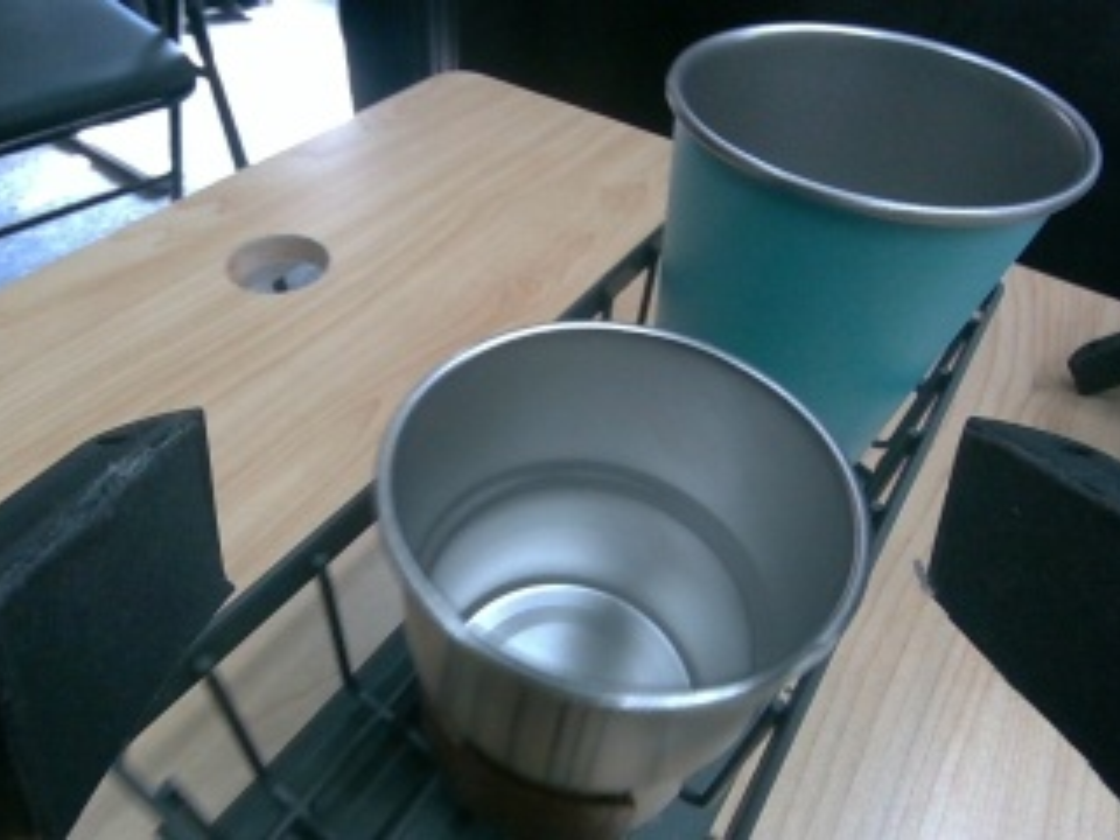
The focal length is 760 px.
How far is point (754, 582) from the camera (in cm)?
15.9
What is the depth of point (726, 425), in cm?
15.2
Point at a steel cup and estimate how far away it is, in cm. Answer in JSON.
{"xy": [621, 561], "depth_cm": 18.9}
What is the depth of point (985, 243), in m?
0.14
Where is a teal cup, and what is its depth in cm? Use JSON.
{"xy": [866, 225], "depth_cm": 13.4}
